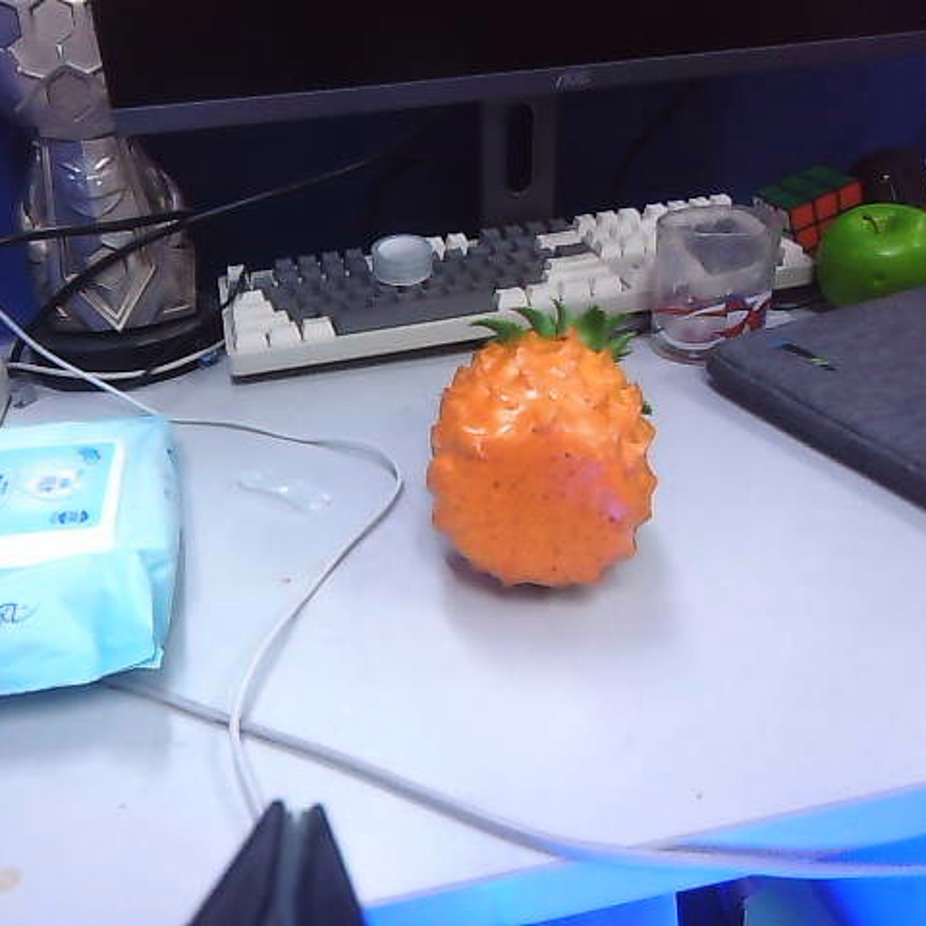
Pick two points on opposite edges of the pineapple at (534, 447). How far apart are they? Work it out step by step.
Actual size ≈ 9.2 cm
Edges: (431, 451), (653, 443)
Size in pixels = √((653 - 431)² + (451 - 443)²) = 222 px
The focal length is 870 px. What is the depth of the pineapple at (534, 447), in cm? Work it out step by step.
Depth = focal length × actual size / size in pixels = 870 × 9.2 / 222 = 36.1 cm
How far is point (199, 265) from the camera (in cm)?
74.0
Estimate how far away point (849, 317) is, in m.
0.573
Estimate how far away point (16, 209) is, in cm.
64.4
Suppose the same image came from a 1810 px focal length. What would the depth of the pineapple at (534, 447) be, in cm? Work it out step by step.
Depth = focal length × actual size / size in pixels = 1810 × 9.2 / 222 = 75.0 cm
